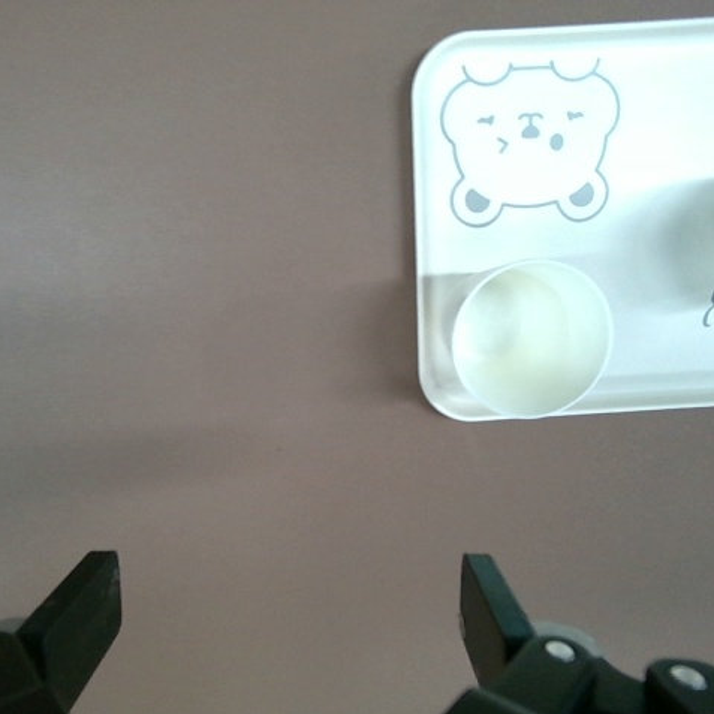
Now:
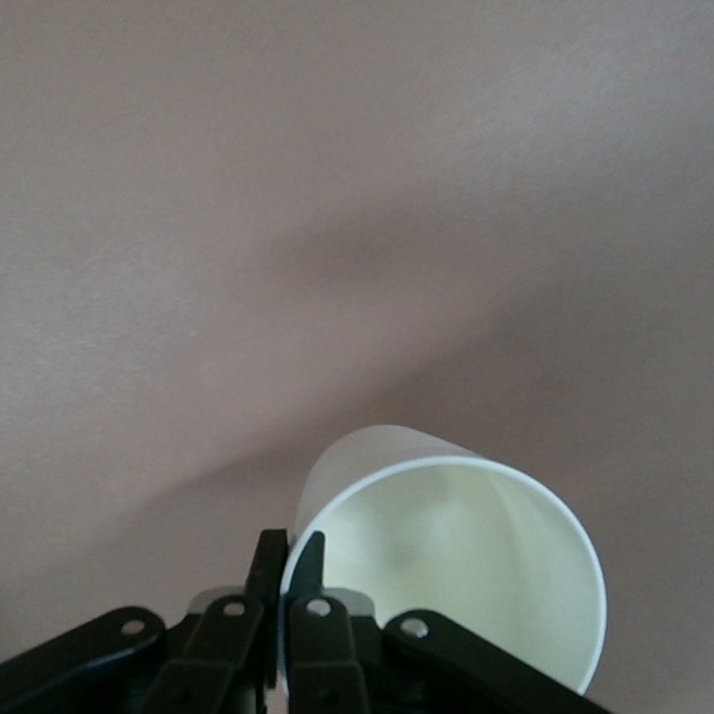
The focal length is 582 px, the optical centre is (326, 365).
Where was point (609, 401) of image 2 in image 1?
[126, 538]
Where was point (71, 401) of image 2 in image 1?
out of view
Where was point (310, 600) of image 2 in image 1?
on the gripper
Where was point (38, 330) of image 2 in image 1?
out of view
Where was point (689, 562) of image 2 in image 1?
[166, 665]
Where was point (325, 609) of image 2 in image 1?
on the gripper
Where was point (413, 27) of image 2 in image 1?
[30, 241]
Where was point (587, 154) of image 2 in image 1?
[142, 364]
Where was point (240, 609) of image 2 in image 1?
on the gripper
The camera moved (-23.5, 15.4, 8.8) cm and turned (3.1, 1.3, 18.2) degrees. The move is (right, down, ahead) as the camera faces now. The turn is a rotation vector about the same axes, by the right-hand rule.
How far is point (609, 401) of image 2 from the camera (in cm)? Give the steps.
Same point in image 1: (126, 538)
Lens distortion: small
Without the rotation = (126, 538) rotated by (-3.1, -1.3, -18.2) degrees = (178, 632)
Disparity in x = 178 - 609 = -431 px
Pixels from centre = 178 - 326 = -148 px
Depth = (focal length × move right - pixels from centre × move ahead) / disparity = (582 × (-23.5) - (-148) × 8.8) / (-431) = (-13677 - (-1302.4)) / (-431) = -12374.6 / (-431) = 28.7 cm
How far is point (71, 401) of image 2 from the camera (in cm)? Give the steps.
Same point in image 1: out of view, so can't triangulate
Depth by eye ≈ 26.4 cm
